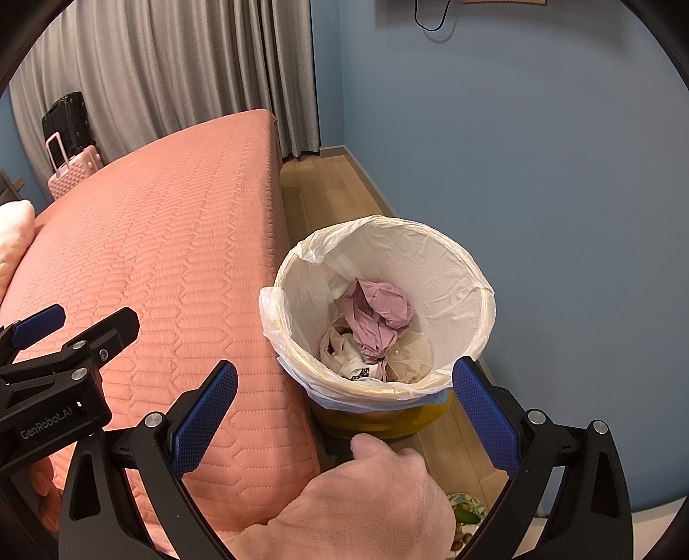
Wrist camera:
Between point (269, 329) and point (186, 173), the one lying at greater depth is point (186, 173).
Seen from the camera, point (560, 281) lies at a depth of 0.39 meters.
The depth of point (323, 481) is 0.19 meters.
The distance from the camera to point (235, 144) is 0.67 meters.
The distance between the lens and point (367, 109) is 1.08 meters.
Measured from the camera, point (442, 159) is 0.67 meters away.
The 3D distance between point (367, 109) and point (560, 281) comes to 1.14 meters.
